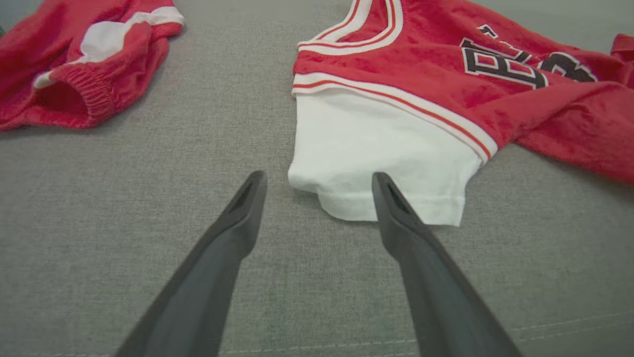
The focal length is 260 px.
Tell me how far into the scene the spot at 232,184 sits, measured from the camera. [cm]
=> 16.3 cm
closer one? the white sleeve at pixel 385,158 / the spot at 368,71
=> the white sleeve at pixel 385,158
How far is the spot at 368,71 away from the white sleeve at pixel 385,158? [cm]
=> 9.8 cm
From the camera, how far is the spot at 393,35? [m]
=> 0.256 m
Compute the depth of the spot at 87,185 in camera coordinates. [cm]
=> 15.5 cm
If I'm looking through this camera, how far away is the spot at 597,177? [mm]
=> 189 mm
